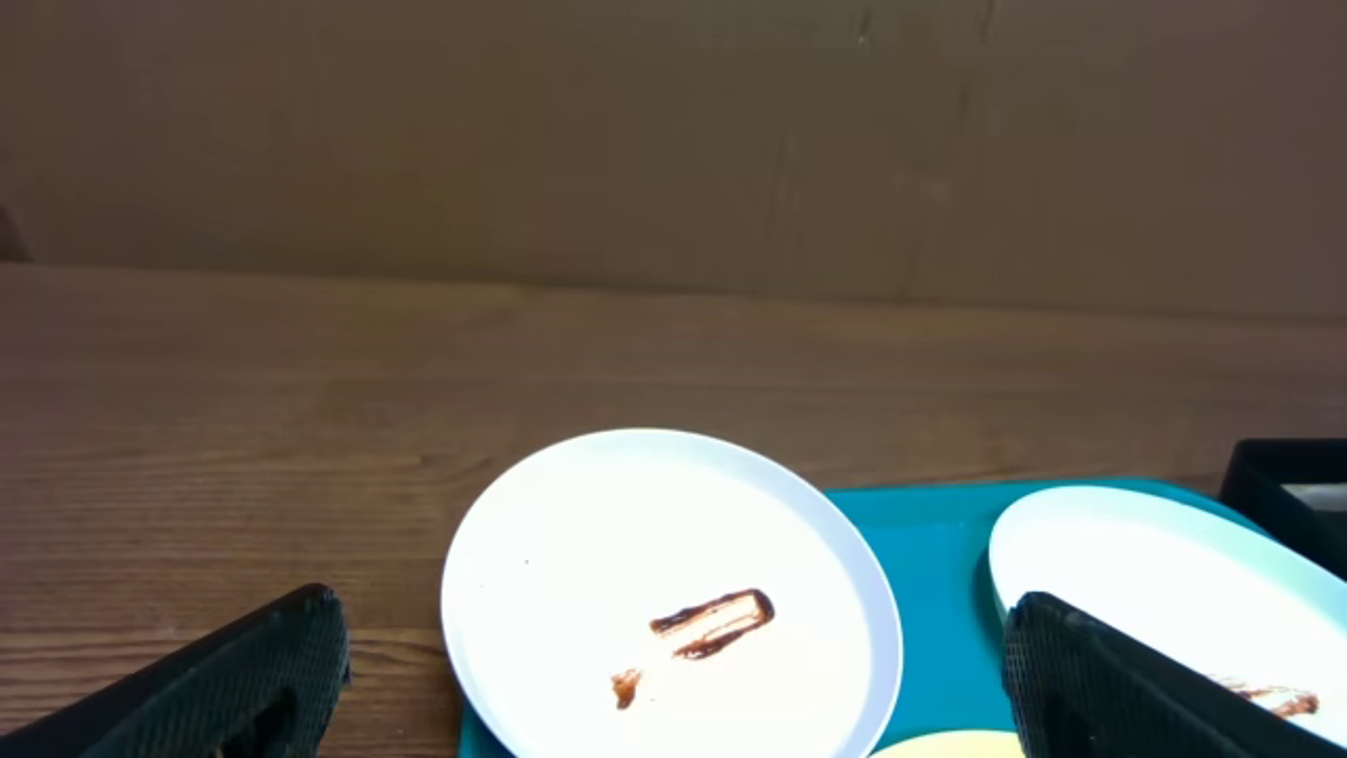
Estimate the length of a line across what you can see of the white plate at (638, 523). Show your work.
Real span ~ 18.1 cm
Opposite edges: (443, 593), (891, 593)
Span in the image = 891 - 443 = 448 px
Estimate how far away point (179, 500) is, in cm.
33.4
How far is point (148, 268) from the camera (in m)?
0.562
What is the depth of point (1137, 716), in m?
0.070
